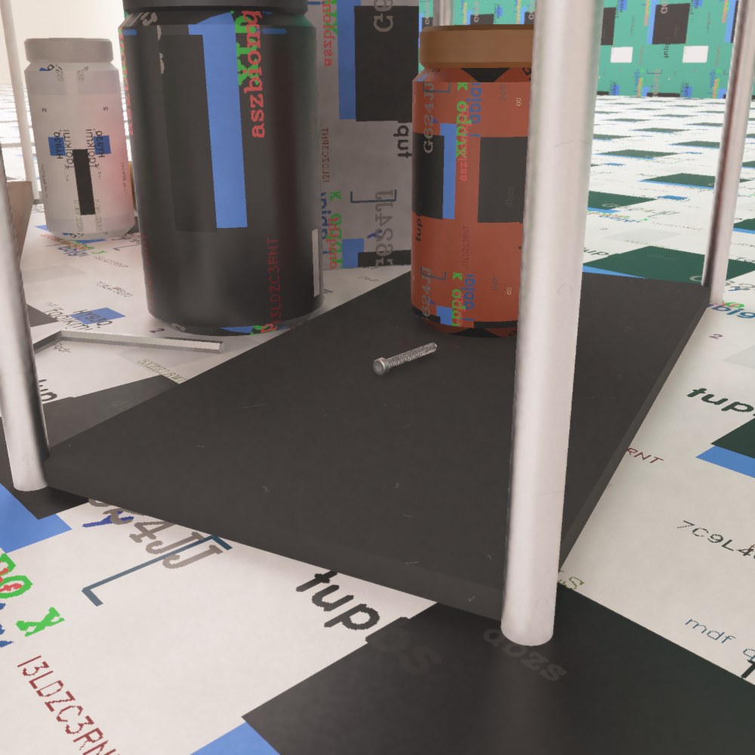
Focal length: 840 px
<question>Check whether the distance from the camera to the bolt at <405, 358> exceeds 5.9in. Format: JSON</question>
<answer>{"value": true}</answer>
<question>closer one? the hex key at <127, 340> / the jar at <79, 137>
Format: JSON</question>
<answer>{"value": "hex key"}</answer>
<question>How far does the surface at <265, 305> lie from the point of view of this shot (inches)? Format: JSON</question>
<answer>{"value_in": 14.9}</answer>
